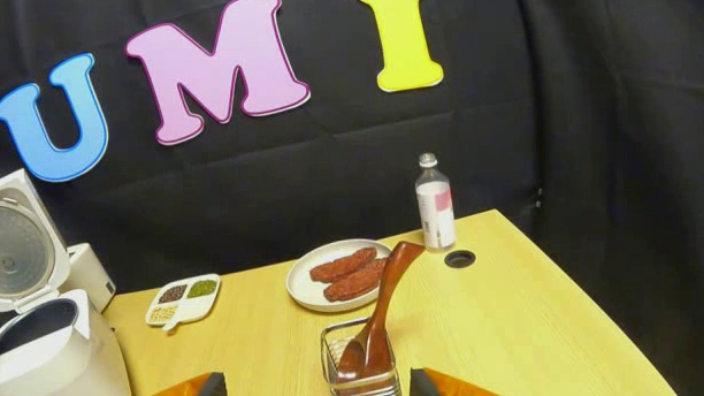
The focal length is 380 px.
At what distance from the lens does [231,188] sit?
79.6 centimetres

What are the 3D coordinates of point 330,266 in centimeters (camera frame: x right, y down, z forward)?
(-3.8, 14.3, 66.8)

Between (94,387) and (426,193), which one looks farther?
(426,193)

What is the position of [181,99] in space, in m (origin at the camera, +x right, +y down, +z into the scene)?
(-0.363, -0.248, 0.710)

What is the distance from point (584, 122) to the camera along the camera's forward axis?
0.731 meters

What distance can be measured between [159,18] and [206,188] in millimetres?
460

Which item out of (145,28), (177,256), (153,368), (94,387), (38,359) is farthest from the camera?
(177,256)

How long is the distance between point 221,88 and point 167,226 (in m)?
0.388

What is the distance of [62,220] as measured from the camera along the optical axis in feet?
2.384

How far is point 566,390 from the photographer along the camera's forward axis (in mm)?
296

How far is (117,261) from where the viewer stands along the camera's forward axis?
79.6cm

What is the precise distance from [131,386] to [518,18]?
4.044 ft

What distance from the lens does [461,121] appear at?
84.7 centimetres

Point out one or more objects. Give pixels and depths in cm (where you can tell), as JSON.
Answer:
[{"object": "spoon", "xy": [381, 311], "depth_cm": 37.2}, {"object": "cooker", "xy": [36, 334]}, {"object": "holder", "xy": [364, 386], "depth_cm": 31.7}]

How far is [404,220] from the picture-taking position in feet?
2.952

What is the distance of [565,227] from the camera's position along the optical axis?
2.814ft

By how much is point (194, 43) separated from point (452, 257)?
2.328 feet

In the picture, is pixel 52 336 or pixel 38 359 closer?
pixel 38 359
